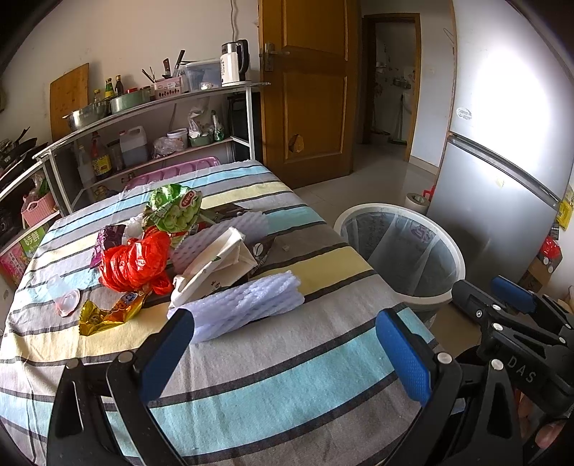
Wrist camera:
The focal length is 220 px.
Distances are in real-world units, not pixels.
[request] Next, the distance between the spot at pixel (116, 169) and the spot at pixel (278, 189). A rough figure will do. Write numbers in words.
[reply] one thousand one hundred sixty-nine millimetres
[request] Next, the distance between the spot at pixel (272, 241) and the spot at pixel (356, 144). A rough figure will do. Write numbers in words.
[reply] two thousand eight hundred fifty-two millimetres
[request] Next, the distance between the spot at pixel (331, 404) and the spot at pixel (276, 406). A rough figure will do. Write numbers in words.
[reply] thirty-nine millimetres
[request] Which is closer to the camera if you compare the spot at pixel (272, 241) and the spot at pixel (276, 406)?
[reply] the spot at pixel (276, 406)
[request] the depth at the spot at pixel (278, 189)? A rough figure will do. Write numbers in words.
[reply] three hundred seventy-seven millimetres
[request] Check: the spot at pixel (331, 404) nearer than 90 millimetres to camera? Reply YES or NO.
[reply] NO
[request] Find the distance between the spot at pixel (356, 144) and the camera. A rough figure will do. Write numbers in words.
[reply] two thousand five hundred seventy-five millimetres
